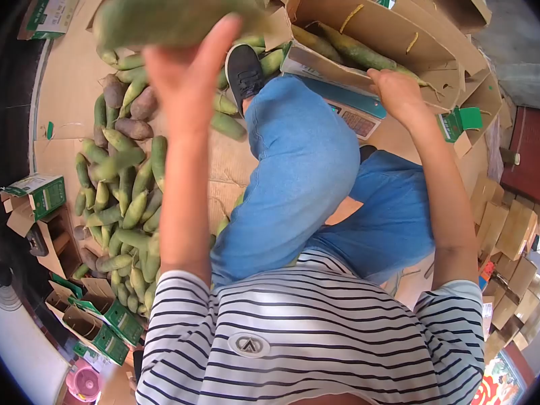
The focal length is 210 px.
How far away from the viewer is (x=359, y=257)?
0.382 m

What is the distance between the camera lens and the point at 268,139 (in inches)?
9.58

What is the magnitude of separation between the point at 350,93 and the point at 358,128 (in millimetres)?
132

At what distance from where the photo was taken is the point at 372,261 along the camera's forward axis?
14.34 inches

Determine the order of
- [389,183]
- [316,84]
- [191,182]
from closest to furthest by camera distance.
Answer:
1. [191,182]
2. [389,183]
3. [316,84]

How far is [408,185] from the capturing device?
32.8 centimetres

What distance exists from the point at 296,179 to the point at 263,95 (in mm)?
289

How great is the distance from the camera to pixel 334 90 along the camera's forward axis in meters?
0.498

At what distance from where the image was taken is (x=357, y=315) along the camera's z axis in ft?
0.675

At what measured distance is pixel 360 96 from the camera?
19.73 inches

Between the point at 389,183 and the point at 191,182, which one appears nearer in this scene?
the point at 191,182

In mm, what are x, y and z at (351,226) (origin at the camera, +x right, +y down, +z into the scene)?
(173, 53, 416)

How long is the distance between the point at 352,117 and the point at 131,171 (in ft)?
2.485

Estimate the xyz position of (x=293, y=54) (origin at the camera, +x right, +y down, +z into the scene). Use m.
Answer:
(0.040, -0.266, 0.302)

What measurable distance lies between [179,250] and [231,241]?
92mm

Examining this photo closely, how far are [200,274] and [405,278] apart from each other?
1.010 meters

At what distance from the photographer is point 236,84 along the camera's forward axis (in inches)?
19.15

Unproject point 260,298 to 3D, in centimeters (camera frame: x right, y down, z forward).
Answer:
(-1.2, 11.4, 23.0)

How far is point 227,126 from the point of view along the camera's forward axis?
57.6cm

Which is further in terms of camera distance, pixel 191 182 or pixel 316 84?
pixel 316 84

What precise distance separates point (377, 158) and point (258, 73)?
389 mm

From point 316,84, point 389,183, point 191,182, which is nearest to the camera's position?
point 191,182
